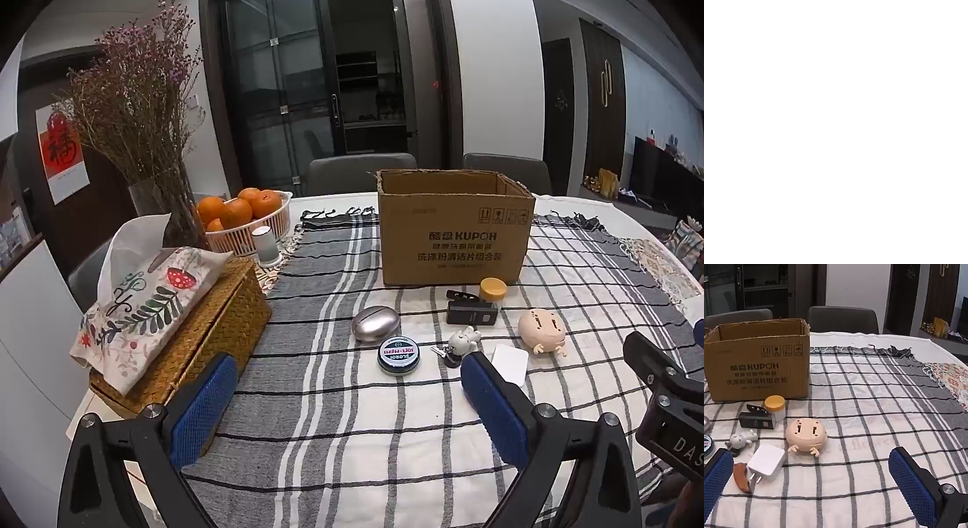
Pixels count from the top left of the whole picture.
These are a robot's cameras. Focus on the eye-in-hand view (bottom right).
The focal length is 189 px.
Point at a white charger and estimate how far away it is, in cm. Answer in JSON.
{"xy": [766, 462], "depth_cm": 26.7}
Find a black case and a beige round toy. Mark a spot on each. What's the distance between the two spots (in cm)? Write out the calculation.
Black case: at (756, 420), depth ≈ 34.2 cm
Beige round toy: at (806, 434), depth ≈ 30.0 cm
Difference in the image plane ≈ 9.6 cm
Depth difference = 34.2 - 30.0 = 4.2 cm
Total distance = √(difference in the image plane² + depth difference²) = √(9.6² + 4.2²) = 10.5 cm
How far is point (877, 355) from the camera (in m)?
0.643
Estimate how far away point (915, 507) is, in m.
0.067
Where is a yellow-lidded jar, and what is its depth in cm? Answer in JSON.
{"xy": [775, 407], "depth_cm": 34.8}
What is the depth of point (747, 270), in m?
2.913
